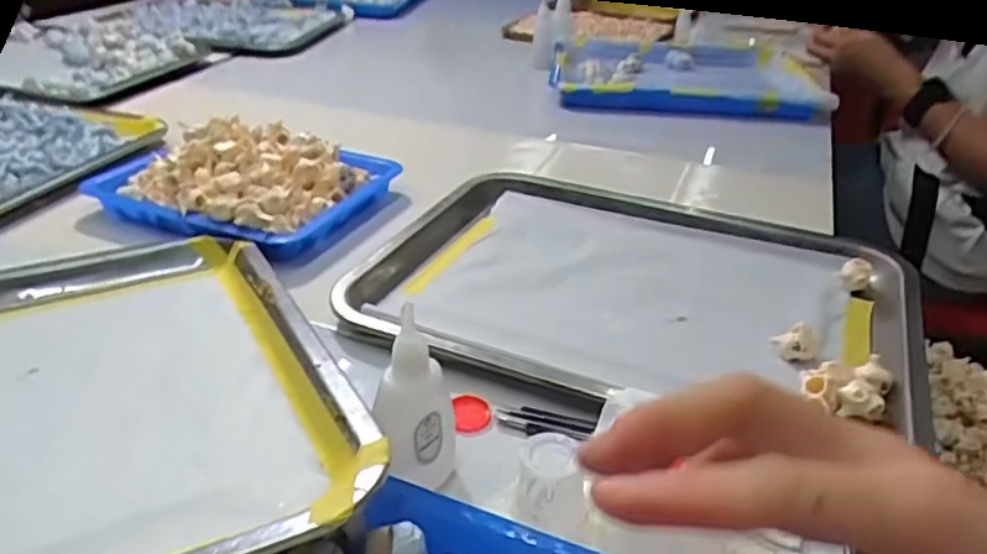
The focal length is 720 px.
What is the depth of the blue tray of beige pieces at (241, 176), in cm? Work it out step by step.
Edges: (81, 192), (401, 166)
Real size ≈ 27.2 cm
Size in the image = √((401 - 81)² + (192 - 166)²) = 321 px
Depth = focal length × real size / size in the image = 720 × 27.2 / 321 = 61.0 cm
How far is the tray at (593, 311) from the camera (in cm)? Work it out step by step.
Edges: (336, 281), (929, 402)
Real size ≈ 42.0 cm
Size in the image = √((929 - 336)² + (402 - 281)²) = 605 px
Depth = focal length × real size / size in the image = 720 × 42.0 / 605 = 50.0 cm
